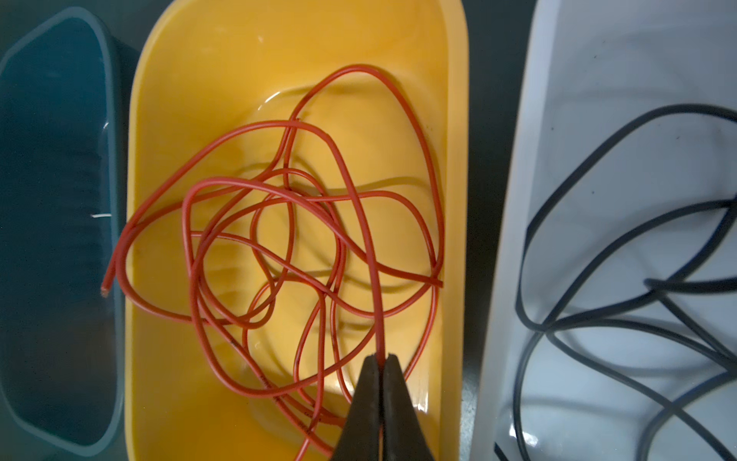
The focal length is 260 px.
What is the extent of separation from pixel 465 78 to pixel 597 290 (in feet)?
0.36

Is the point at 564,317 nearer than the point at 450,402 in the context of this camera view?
No

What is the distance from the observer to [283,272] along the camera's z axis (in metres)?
0.17

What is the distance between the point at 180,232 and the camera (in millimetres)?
152

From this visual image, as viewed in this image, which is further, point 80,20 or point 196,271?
point 80,20

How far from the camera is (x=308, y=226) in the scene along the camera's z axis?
173 millimetres

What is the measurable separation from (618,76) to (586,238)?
0.222 ft

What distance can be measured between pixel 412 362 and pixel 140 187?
170 mm

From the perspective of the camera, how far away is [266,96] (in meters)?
0.18

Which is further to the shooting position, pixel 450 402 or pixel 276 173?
pixel 276 173

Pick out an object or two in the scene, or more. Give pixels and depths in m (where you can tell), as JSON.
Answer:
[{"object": "white tub", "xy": [558, 120], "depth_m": 0.120}, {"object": "yellow tub", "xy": [167, 100], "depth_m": 0.142}, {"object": "blue tub", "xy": [48, 159]}]

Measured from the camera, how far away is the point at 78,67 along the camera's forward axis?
0.22 meters

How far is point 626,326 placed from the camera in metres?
0.11

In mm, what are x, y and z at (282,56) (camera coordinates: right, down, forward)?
(-56, -95, 156)

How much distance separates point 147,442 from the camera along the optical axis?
13.5 cm

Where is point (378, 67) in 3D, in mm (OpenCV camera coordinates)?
(2, -88, 154)

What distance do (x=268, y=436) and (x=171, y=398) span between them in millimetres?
62

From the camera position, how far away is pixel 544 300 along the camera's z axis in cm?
12.4
